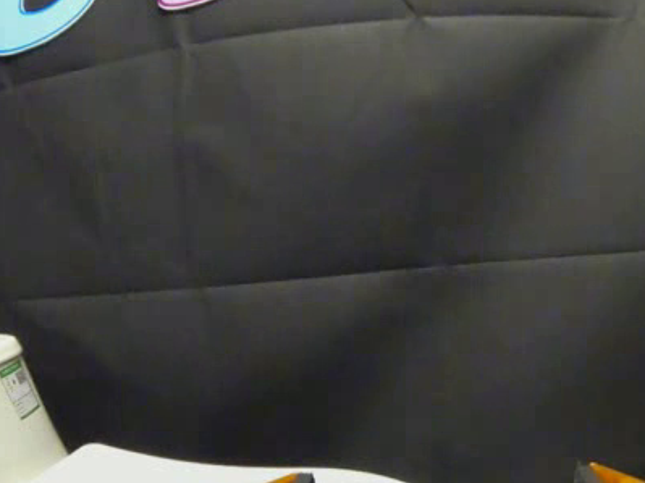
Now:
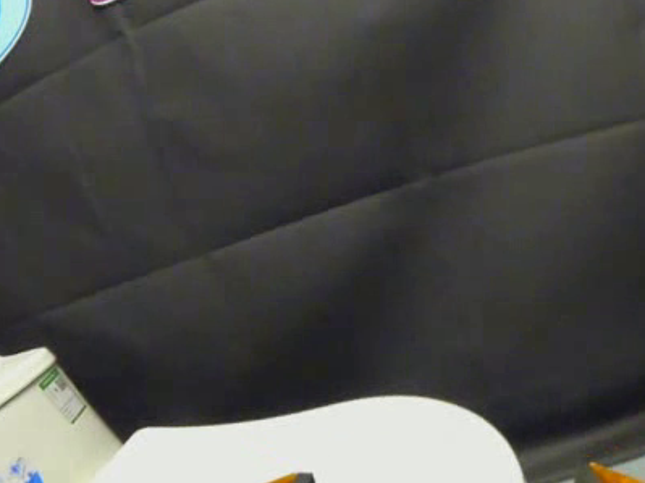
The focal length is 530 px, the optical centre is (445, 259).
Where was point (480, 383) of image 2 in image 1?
[446, 475]
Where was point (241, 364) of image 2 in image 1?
[201, 405]
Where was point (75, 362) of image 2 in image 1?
[39, 359]
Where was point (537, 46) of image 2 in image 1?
[577, 153]
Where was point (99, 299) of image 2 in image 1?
[80, 303]
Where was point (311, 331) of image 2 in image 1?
[280, 389]
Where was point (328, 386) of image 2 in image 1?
[282, 447]
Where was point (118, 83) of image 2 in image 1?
[163, 95]
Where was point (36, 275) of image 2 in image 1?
[22, 262]
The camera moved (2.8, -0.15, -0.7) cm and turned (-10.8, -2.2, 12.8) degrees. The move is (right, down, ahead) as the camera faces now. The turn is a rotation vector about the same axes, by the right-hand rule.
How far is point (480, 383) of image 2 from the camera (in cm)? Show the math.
Match in image 1: (446, 475)
Lens distortion: too large to triangulate
Estimated depth ≈ 78.7 cm
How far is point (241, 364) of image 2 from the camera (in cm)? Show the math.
Match in image 1: (201, 405)
Lens distortion: too large to triangulate
Estimated depth ≈ 73.9 cm
